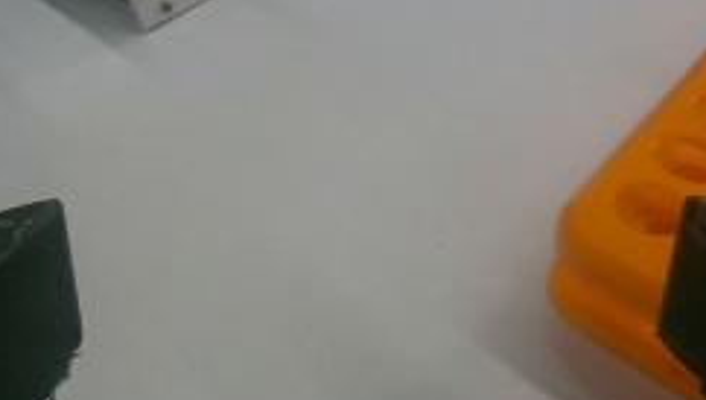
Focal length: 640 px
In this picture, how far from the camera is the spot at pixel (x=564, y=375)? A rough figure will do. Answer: It's roughly 18 centimetres from the lens.
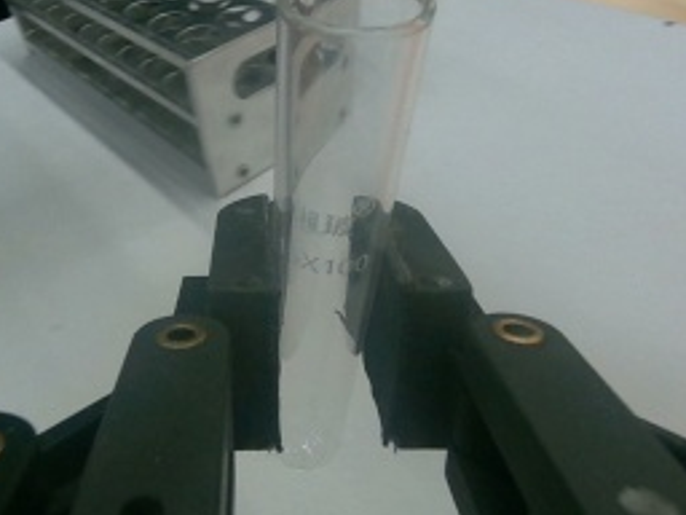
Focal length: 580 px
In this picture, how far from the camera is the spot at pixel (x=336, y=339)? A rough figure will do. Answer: It's roughly 9 centimetres from the lens.
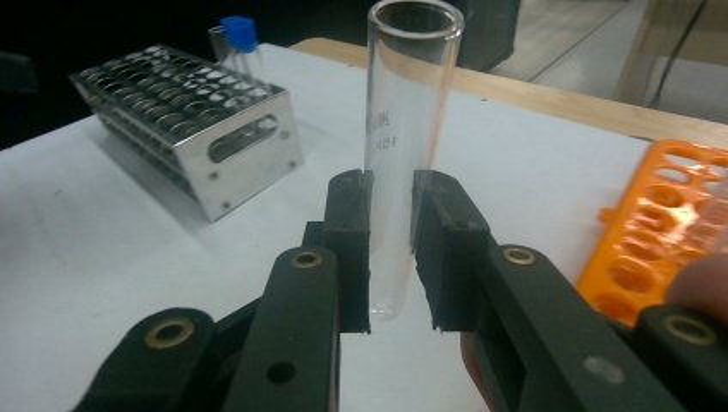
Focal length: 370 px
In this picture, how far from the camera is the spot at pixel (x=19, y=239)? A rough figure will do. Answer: It's roughly 31 centimetres from the lens.
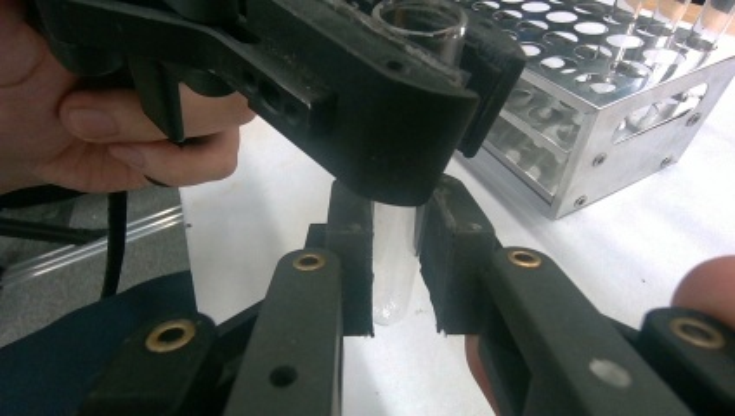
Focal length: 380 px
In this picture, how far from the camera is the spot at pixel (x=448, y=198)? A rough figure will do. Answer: It's roughly 9 centimetres from the lens.
